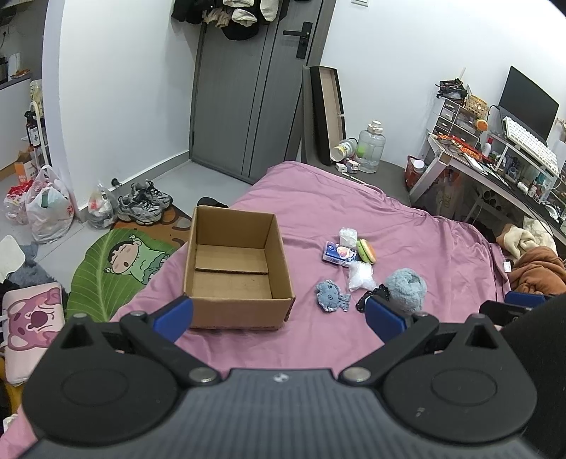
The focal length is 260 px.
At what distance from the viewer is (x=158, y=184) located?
149.2 cm

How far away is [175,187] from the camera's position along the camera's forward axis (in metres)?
1.52

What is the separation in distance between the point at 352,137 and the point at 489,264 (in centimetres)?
93.9

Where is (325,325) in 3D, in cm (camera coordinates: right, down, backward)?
(8.2, 16.1, -45.0)

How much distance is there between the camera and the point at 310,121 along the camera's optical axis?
3.111 feet

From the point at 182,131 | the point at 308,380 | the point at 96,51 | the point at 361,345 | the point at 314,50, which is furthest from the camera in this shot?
the point at 182,131

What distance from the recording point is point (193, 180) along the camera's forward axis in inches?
63.20

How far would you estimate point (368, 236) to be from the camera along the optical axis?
2.134 ft

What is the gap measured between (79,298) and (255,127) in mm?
1301

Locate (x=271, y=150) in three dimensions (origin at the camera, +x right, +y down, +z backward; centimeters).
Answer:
(-4.7, -51.1, -152.7)

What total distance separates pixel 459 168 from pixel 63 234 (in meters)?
1.75

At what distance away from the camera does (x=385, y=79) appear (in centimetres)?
105.1

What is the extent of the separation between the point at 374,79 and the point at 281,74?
49.7 centimetres

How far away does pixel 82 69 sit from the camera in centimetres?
72.8

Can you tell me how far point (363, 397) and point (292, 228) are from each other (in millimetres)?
585

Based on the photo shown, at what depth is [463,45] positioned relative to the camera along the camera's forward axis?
29.52 inches

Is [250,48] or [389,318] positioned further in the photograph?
[250,48]

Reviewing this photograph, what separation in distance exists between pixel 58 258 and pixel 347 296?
1.24m

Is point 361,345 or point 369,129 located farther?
point 369,129

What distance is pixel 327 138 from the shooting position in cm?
100.2

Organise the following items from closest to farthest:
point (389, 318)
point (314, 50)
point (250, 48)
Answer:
point (389, 318)
point (314, 50)
point (250, 48)

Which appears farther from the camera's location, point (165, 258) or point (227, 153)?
point (227, 153)

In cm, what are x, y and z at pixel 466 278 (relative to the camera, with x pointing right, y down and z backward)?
(53.8, 12.4, -61.6)
